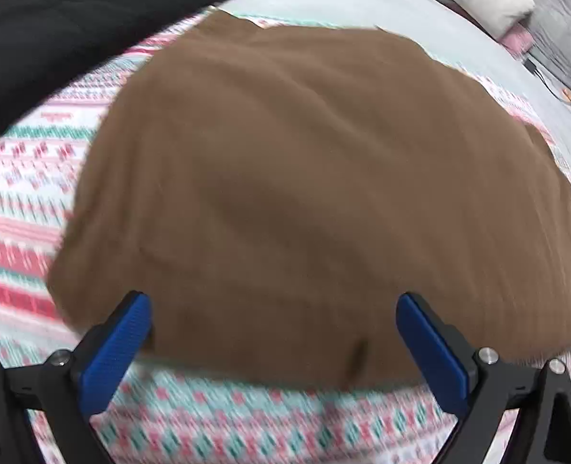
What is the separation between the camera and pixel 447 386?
2.82 inches

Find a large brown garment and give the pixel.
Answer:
[322, 198]

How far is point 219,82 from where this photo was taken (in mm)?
182

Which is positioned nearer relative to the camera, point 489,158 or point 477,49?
point 489,158

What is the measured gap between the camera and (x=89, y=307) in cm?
10.8

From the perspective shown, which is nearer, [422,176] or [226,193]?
[226,193]

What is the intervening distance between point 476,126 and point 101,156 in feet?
1.076

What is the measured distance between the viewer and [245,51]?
0.703 ft

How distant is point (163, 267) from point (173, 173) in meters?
0.052

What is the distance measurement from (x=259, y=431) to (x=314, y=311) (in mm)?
79

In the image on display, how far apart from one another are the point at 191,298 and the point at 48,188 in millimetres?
151

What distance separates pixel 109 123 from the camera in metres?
0.146

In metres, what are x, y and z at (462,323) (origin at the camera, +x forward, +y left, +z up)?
(0.158, -0.115, -0.060)

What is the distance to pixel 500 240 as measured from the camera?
193mm

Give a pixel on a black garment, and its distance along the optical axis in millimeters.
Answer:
(69, 26), 194 millimeters

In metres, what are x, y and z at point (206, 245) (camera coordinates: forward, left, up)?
(0.135, 0.037, -0.007)

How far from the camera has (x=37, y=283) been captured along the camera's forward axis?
13.3 cm

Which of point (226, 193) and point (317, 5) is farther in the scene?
point (317, 5)

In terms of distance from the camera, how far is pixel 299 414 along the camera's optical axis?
0.149m
